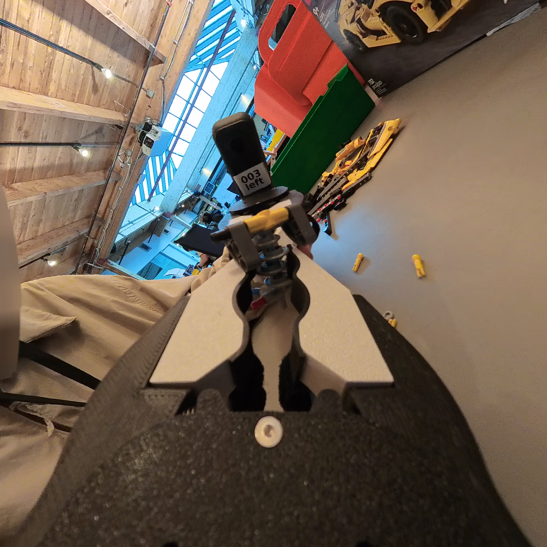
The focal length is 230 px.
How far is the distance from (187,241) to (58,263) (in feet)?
17.22

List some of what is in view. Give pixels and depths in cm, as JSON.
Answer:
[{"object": "part-built yellow car", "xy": [361, 157], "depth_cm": 37.5}, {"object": "small brick assembly", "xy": [267, 219], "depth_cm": 11.2}]

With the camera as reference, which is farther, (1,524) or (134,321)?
(134,321)

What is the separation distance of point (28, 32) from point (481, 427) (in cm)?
419.3

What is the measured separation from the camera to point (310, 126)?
0.52 metres

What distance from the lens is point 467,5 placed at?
262 millimetres

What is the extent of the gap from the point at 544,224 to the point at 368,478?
167 mm

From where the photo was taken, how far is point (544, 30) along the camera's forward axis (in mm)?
202

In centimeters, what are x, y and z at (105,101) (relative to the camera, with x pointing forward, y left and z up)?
(379.1, 277.4, 283.6)

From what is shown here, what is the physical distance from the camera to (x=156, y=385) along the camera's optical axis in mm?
63

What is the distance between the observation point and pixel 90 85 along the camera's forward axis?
337.3 cm

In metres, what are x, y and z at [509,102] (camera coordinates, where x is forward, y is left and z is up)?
(0.192, -0.198, 0.143)

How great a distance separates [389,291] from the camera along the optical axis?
0.632 ft

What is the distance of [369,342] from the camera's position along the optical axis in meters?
0.07

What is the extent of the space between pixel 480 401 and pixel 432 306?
0.195 ft

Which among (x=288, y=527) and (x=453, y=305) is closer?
(x=288, y=527)

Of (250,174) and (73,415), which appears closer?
(250,174)

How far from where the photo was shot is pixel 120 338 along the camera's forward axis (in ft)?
1.25
